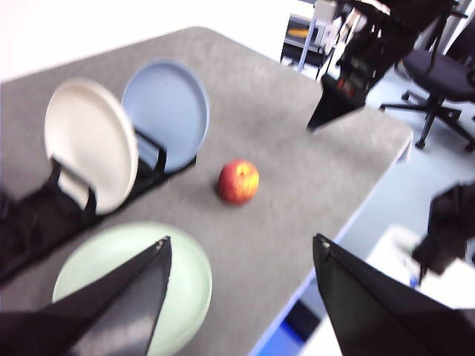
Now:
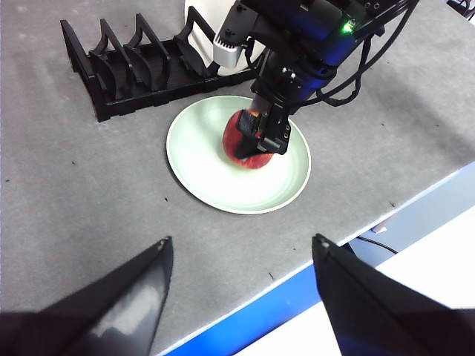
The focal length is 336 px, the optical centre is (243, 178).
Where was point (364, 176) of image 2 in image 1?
[266, 267]
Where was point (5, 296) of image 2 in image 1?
out of view
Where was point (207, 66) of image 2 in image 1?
[84, 206]
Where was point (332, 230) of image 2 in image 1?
[248, 342]
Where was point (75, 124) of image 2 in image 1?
out of view
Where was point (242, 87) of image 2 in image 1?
[128, 212]
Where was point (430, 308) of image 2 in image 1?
on the gripper
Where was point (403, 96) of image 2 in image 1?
[283, 171]
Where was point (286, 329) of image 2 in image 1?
out of view
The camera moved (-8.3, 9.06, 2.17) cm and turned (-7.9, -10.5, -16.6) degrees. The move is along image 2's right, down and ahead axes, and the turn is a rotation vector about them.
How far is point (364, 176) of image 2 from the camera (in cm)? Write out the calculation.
Match in image 1: (266, 267)
Lens distortion: small
Without the rotation = (266, 267) rotated by (7.9, 10.5, 16.6) degrees = (307, 232)
Parallax in x = 307 − 364 = -57 px
Pixels from centre = 307 − 243 = 64 px
Depth = (focal length × move right − pixels from centre × move ahead) ÷ parallax = (336 × (-8.3) − 64 × 2.17) ÷ (-57) = (-2788.8 − 138.88) ÷ (-57) = -2927.68 ÷ (-57) = 51.4 cm
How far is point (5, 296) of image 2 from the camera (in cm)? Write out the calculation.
Match in image 1: out of view, so can't triangulate
Estimated depth ≈ 33.3 cm
